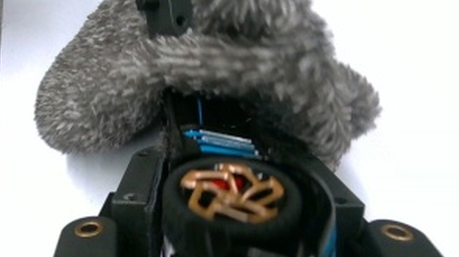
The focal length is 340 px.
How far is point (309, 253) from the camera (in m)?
0.062
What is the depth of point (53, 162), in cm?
19.0
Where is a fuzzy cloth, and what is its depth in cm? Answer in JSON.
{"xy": [252, 55], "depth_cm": 9.9}
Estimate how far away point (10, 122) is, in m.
0.206
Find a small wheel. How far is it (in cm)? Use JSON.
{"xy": [231, 197], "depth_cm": 7.1}
